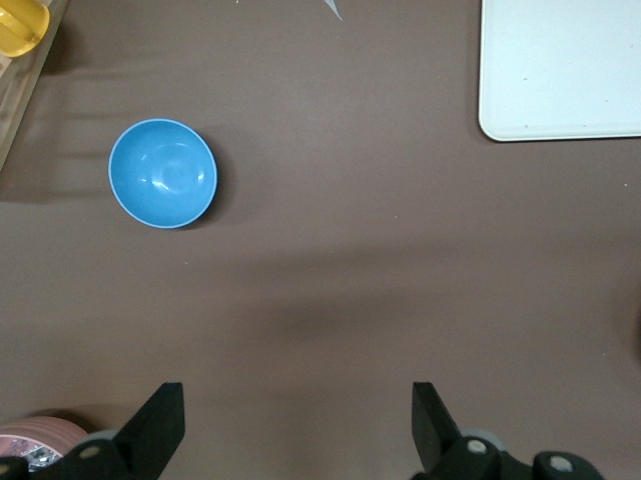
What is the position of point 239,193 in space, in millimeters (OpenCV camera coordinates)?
(-115, -70, 532)

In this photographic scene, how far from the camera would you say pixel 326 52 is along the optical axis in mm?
499

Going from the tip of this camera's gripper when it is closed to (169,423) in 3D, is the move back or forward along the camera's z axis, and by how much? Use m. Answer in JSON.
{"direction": "back", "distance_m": 0.027}

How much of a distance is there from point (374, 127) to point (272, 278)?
250 mm

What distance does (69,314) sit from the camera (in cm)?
56.3

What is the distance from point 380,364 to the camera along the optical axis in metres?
0.575

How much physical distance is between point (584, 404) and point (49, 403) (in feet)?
2.685

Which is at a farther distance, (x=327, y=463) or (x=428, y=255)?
(x=327, y=463)

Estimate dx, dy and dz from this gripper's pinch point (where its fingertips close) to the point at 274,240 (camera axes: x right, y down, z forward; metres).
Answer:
(-0.058, -0.068, 0.379)

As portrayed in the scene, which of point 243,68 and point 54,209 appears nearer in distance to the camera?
point 243,68

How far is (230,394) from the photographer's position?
1.918 ft

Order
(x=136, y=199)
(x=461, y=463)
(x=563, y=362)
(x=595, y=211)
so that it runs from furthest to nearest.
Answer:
(x=563, y=362) > (x=595, y=211) > (x=136, y=199) > (x=461, y=463)

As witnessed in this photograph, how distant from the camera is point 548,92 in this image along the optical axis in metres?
0.507

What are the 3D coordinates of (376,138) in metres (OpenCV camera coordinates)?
(0.070, -0.142, 0.518)

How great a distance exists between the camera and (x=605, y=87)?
1.658 ft

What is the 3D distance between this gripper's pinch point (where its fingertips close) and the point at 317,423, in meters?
0.479

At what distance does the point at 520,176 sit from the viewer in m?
0.527

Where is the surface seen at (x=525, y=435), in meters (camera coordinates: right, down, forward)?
(0.313, 0.297, 0.597)

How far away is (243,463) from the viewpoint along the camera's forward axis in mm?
606

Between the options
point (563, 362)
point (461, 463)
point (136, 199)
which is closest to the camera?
point (461, 463)

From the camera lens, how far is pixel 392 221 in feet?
1.765

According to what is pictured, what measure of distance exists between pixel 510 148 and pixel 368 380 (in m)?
0.386

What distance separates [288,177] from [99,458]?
452mm

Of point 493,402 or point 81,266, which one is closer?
point 81,266

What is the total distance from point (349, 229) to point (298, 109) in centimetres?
17.4

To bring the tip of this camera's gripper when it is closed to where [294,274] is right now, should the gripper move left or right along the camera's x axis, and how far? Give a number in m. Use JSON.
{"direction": "left", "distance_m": 0.030}

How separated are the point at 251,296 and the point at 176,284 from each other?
0.357 feet
